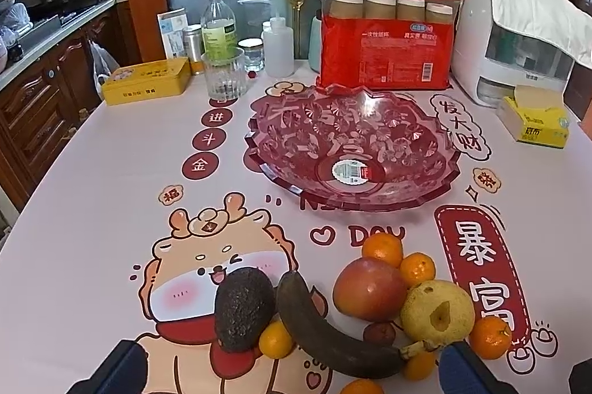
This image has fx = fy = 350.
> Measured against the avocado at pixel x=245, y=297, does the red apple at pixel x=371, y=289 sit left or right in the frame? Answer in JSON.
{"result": "right"}
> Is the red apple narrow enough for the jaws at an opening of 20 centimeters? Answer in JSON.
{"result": true}
